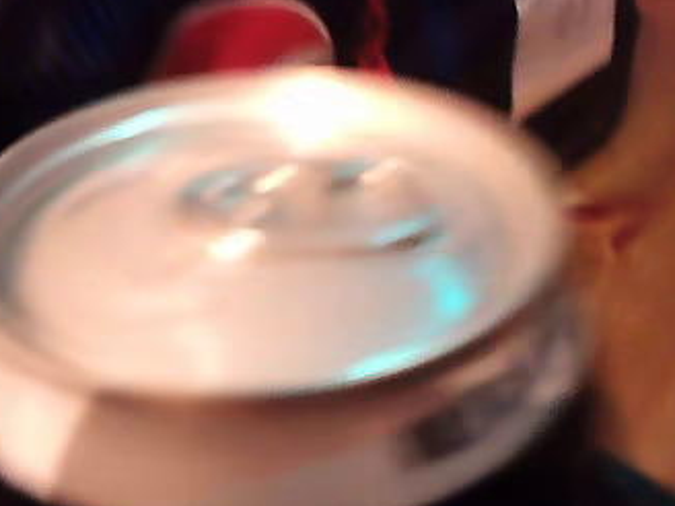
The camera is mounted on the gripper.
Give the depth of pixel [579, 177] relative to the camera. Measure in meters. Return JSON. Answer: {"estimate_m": 0.317}
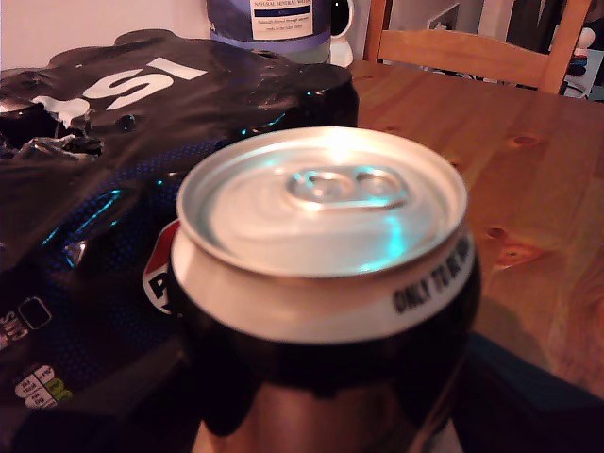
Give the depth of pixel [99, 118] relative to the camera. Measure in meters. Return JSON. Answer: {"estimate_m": 0.275}
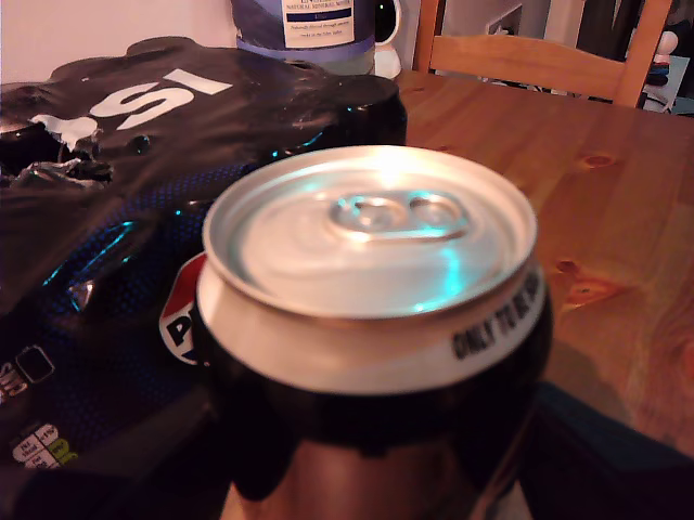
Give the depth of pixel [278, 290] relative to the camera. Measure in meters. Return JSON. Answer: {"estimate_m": 0.066}
